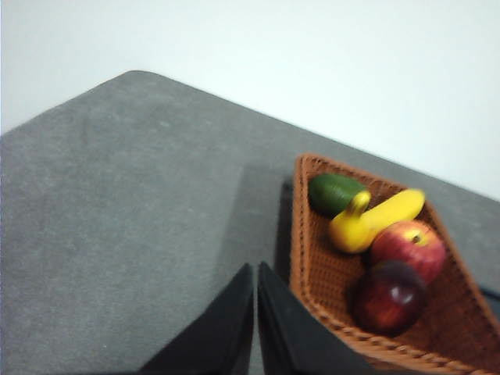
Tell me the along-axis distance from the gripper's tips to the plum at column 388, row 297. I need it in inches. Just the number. 5.5
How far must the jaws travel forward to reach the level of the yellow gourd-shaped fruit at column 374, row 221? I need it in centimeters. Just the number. 26.6
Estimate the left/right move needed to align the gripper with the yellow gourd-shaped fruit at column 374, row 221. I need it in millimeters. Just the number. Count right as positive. 136
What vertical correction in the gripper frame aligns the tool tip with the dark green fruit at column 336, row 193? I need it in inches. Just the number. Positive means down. 3.6
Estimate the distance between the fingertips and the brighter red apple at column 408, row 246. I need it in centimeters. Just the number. 27.8
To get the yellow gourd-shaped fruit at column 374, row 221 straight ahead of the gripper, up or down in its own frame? down
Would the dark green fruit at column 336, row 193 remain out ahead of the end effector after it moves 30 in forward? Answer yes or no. no
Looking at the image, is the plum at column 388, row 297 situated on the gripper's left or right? right
